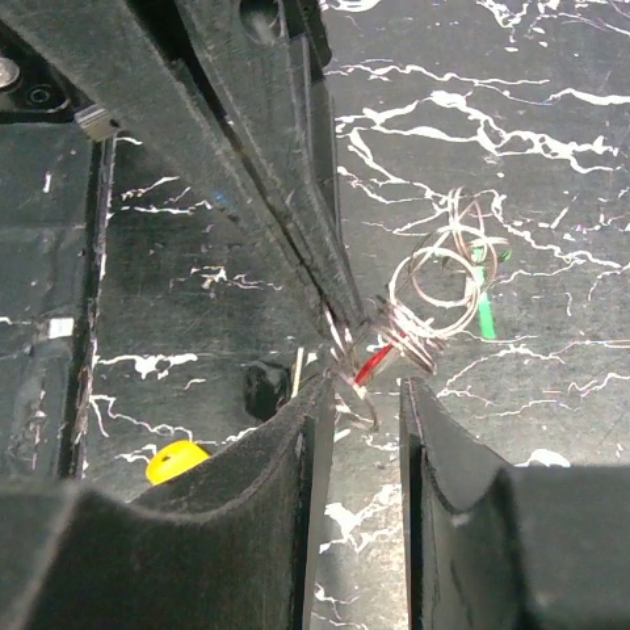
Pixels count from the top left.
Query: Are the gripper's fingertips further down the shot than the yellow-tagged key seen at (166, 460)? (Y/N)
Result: N.
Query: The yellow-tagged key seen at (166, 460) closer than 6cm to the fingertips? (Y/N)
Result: N.
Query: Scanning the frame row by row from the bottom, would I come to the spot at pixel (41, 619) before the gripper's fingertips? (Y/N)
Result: Y.
